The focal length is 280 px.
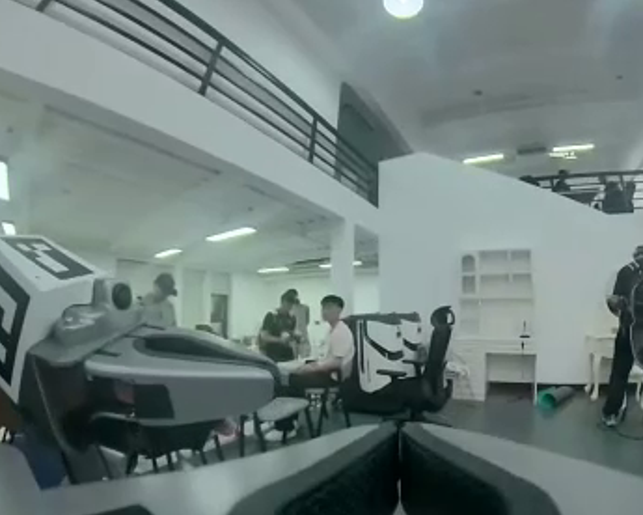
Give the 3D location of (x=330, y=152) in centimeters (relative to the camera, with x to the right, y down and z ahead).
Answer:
(12.1, -191.1, 504.8)

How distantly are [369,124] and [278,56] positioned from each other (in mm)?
3883

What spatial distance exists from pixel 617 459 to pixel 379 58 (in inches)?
306.97

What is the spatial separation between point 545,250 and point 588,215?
104.9 cm

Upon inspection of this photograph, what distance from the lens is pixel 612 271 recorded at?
2.981m

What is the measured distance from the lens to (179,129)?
2846 millimetres

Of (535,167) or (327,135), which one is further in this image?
(535,167)

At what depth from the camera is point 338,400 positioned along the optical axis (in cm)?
382.4

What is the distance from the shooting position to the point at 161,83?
2.637 m

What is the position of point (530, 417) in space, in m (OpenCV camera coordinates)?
(2.522, 2.017, 2.544)

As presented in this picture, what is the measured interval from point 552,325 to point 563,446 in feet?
7.055

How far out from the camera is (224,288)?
32.627 ft

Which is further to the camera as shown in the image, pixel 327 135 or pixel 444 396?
pixel 327 135

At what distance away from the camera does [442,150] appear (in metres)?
8.637

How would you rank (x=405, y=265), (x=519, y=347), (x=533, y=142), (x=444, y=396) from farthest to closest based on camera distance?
(x=533, y=142) → (x=405, y=265) → (x=519, y=347) → (x=444, y=396)

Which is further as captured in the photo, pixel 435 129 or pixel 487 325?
pixel 435 129

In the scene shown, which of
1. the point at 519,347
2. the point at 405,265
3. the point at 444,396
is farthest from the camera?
the point at 405,265

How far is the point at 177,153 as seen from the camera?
3136 millimetres

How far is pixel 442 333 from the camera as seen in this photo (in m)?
2.427

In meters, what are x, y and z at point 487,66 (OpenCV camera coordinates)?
(3.643, -4.712, 5.284)

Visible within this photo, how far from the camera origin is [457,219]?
446.0 centimetres

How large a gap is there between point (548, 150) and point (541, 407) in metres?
8.723

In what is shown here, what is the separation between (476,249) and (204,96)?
4404 mm
